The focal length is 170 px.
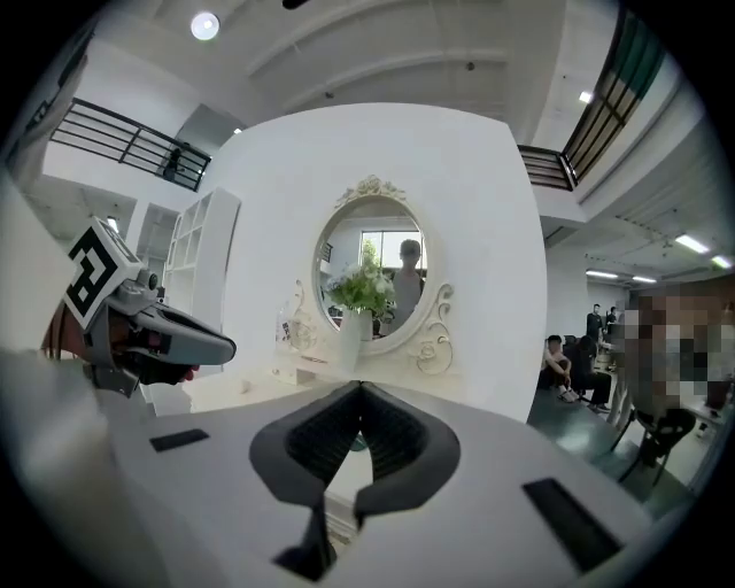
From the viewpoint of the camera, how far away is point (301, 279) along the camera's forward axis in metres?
0.719

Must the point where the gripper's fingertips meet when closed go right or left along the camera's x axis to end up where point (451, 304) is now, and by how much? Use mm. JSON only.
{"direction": "right", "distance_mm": 307}

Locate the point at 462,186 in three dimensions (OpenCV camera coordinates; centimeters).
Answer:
(39.1, -43.9, 56.4)

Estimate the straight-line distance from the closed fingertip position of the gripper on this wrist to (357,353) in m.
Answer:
0.473

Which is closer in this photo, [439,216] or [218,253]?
[439,216]

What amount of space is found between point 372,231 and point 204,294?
1.245m

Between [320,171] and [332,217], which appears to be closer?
[332,217]

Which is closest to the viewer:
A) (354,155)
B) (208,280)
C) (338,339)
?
(338,339)

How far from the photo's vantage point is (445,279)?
1.764ft

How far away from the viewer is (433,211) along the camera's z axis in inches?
23.43

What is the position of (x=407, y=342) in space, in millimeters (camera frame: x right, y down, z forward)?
(148, 156, 568)

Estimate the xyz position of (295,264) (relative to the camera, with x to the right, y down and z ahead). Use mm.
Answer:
(-348, -166, 845)

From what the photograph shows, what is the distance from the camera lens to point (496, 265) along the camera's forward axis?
1.689 feet

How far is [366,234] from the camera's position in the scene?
69.5cm

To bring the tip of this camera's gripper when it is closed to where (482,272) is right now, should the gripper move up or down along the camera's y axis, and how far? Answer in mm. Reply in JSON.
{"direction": "up", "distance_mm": 138}

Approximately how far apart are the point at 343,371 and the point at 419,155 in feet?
3.069

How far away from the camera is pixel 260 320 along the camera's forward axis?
942 millimetres

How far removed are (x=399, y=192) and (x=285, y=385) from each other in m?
0.849

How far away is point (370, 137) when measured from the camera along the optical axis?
0.715m

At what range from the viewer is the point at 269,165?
1.063 m

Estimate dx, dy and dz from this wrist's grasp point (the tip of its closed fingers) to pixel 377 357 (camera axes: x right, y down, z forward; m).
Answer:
(0.056, 0.165, 0.494)

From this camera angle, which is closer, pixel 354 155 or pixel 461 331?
pixel 461 331

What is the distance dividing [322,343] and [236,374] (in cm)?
37.6

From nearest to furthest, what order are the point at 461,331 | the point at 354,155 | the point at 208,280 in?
the point at 461,331 < the point at 354,155 < the point at 208,280

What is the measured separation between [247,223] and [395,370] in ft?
4.475

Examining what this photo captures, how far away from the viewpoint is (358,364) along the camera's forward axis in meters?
0.620

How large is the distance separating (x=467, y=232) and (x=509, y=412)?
67.8 centimetres
